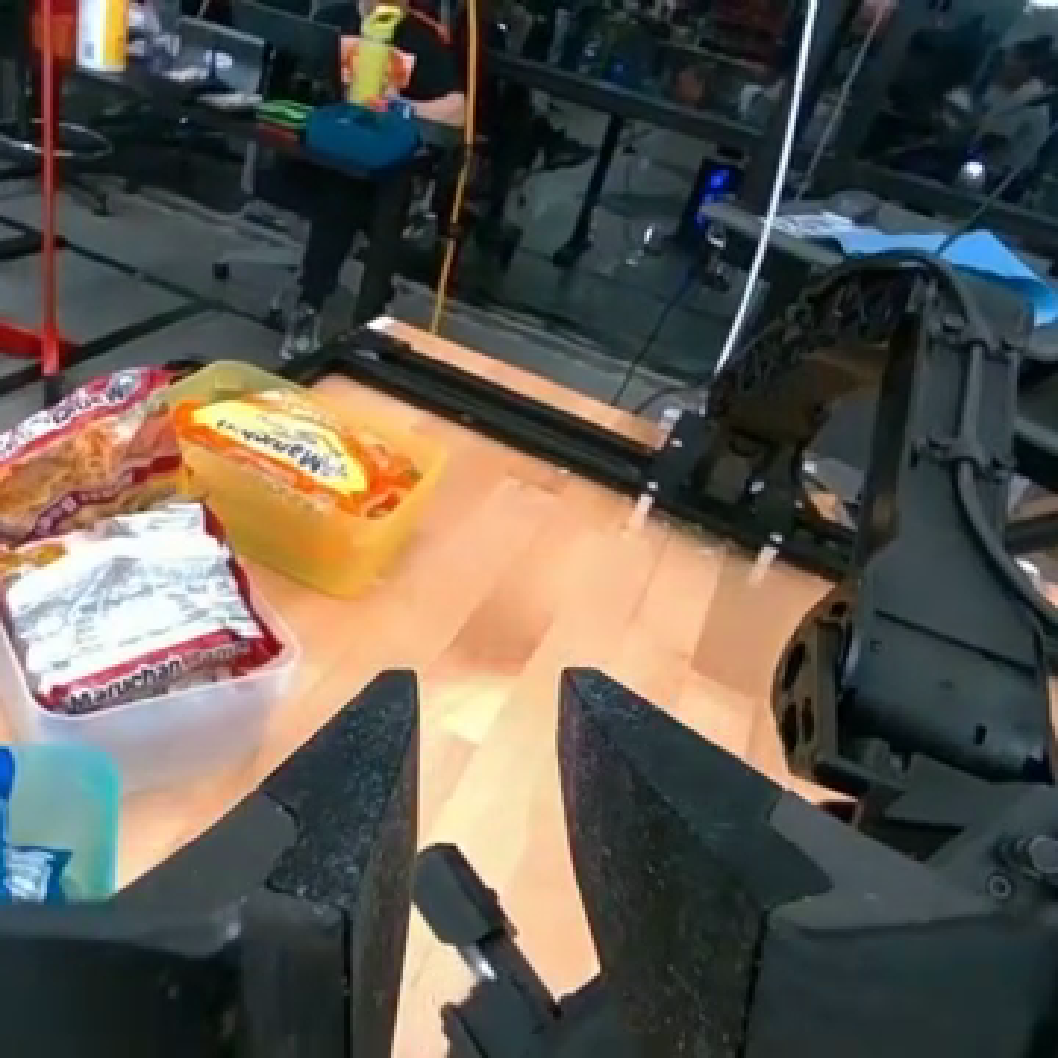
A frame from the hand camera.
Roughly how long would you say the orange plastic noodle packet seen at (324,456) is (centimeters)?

Estimated 13 cm.

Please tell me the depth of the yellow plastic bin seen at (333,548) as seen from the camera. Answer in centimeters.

I'd say 58 cm.

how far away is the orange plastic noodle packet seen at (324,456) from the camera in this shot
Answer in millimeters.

593 mm, roughly.

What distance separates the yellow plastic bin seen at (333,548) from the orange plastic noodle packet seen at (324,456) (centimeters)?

6 cm

